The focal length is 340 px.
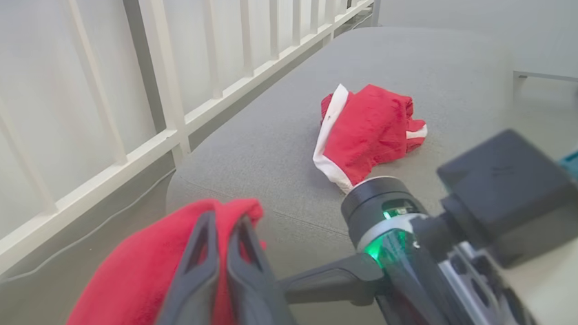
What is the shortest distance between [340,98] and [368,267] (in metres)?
0.471

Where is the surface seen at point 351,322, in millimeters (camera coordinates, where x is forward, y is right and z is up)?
(531, 100, -255)

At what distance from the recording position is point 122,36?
102.2cm

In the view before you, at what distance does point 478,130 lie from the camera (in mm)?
679

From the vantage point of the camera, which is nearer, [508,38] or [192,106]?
[192,106]

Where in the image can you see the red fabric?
(118, 319)

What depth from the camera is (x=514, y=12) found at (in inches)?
60.13

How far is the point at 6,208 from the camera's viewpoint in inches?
30.47

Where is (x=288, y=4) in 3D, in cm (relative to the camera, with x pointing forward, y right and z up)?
(149.7, -0.5, 66.9)

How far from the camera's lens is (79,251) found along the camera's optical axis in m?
0.805

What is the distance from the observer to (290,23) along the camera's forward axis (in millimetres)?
1556

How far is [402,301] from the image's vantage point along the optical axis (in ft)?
0.529

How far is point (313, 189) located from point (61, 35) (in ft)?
2.641

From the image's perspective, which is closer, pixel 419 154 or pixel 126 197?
pixel 419 154

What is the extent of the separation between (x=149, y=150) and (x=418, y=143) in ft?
2.077

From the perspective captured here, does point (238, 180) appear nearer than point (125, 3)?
Yes

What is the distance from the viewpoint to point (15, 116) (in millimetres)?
753

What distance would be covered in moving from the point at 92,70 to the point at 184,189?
32.4 cm

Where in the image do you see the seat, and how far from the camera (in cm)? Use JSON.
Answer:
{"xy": [270, 147], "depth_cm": 64.8}
